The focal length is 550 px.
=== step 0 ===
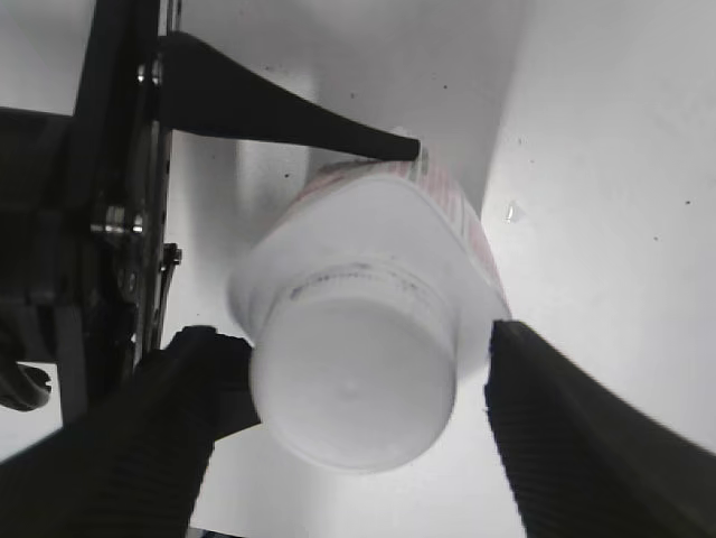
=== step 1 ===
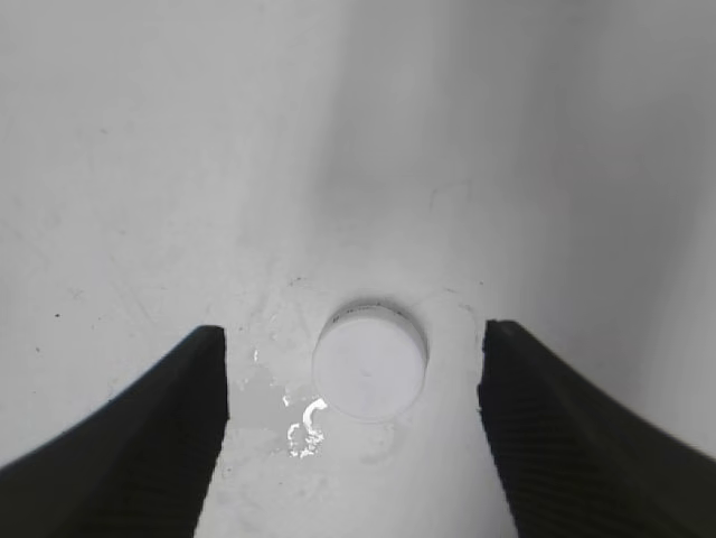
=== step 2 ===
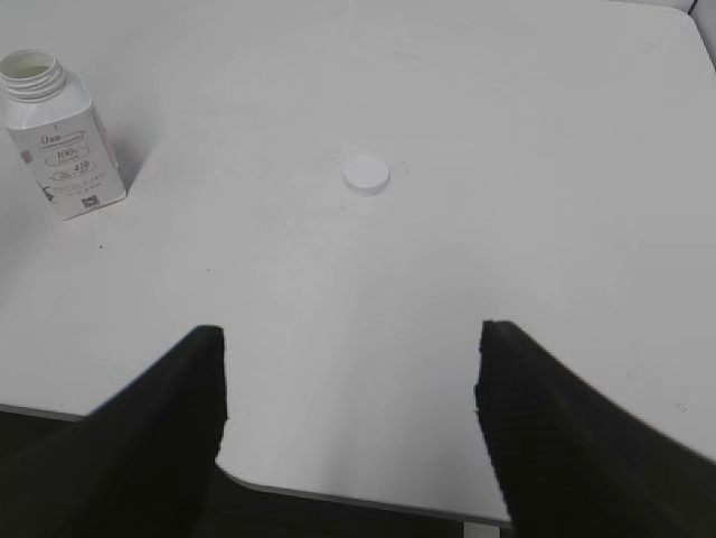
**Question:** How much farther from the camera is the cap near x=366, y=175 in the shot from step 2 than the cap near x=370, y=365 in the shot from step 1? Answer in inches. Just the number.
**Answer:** 11.2

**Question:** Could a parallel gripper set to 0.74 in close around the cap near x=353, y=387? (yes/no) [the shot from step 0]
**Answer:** no

